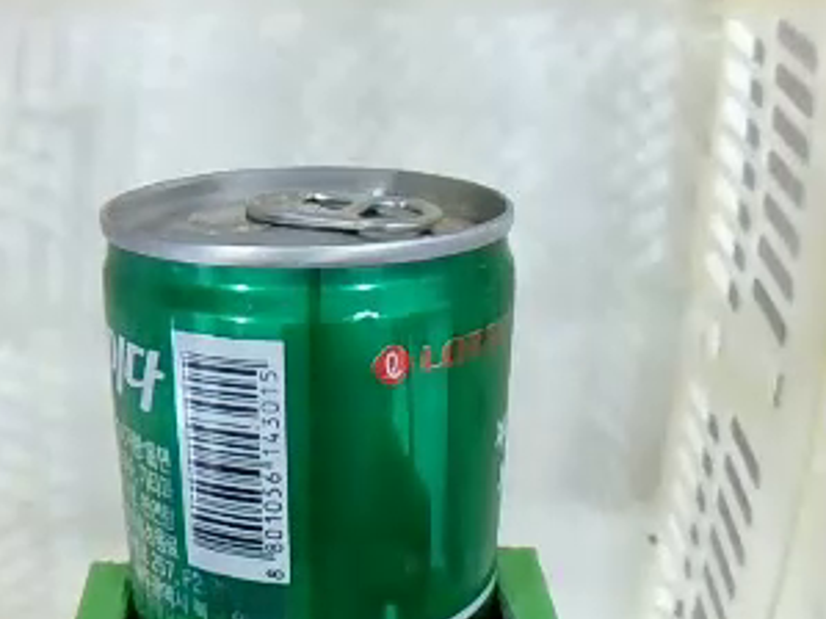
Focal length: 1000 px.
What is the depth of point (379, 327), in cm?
10.6
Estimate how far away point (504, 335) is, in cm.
11.9
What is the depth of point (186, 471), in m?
0.11
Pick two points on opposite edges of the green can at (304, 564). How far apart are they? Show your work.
Actual size: about 4.6 cm
Endpoints: (135, 570), (494, 558)
Apparent size = sqrt((494 - 135)^2 + (570 - 558)^2) = 359 px
